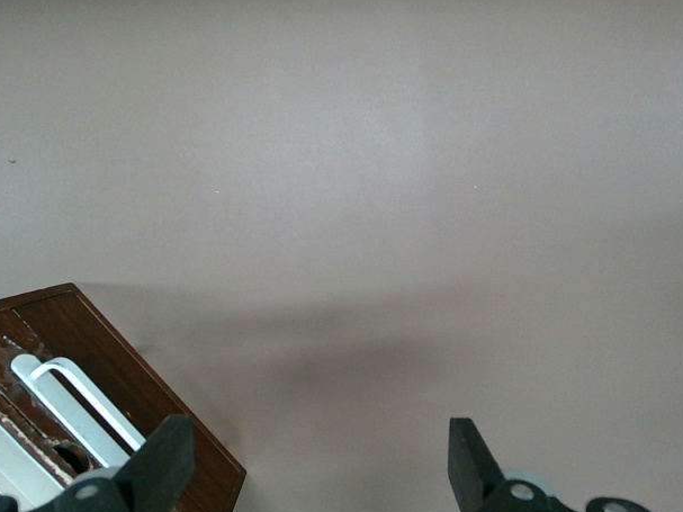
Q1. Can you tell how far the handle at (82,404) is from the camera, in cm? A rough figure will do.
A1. 45

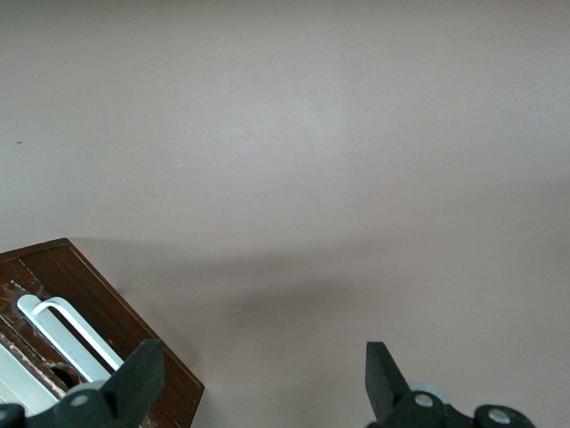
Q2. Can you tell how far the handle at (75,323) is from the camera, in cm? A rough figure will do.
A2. 43

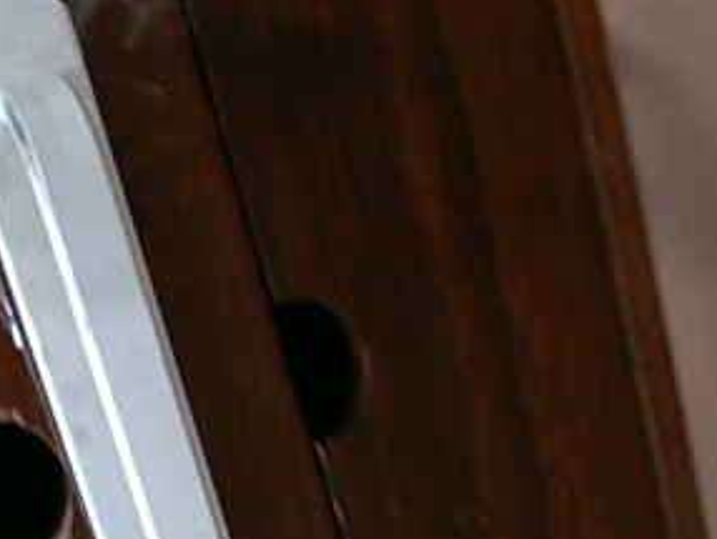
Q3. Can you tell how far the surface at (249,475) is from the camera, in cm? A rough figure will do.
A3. 25

